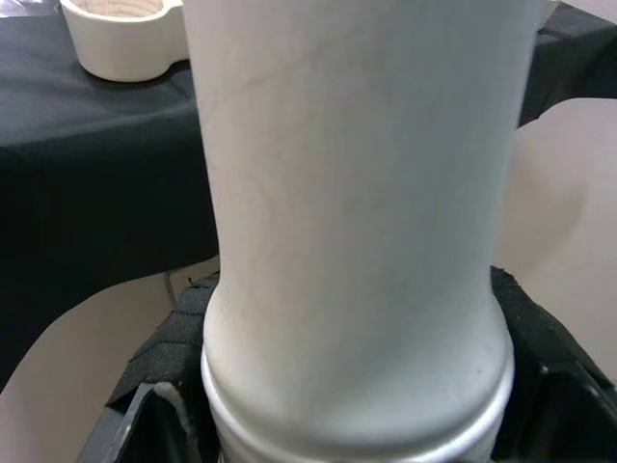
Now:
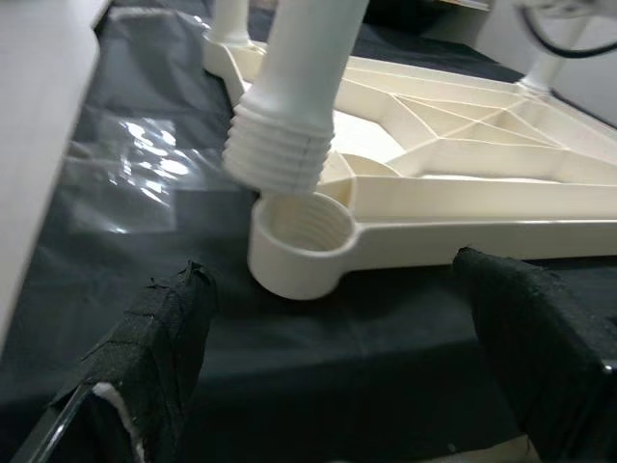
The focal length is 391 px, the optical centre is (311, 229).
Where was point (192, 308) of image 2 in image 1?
on the gripper
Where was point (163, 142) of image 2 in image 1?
out of view
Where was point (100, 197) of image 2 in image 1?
out of view
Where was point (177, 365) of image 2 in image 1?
on the gripper
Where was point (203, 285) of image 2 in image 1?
on the gripper
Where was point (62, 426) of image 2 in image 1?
on the gripper
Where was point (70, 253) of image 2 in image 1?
out of view
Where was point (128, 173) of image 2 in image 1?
out of view
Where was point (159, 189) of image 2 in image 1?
out of view
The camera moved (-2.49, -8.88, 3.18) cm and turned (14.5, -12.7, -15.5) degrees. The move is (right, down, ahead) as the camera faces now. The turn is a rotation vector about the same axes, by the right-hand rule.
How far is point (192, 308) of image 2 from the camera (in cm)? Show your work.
In image 1: it moves with the camera, so can't triangulate
Estimated depth ≈ 8.2 cm
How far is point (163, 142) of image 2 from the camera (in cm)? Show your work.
In image 1: out of view, so can't triangulate
Estimated depth ≈ 26.7 cm
